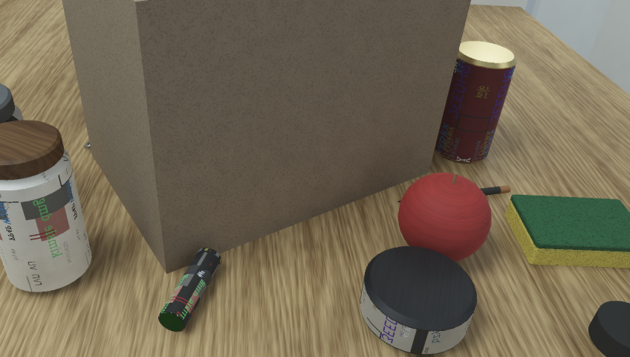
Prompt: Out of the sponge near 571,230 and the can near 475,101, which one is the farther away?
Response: The can

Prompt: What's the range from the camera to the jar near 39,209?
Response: 36.1 cm

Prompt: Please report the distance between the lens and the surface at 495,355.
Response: 39.3 cm

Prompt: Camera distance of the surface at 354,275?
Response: 44.8 cm

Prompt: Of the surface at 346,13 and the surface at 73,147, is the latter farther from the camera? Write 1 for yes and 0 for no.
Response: 1

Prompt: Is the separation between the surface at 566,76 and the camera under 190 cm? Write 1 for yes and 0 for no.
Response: 1

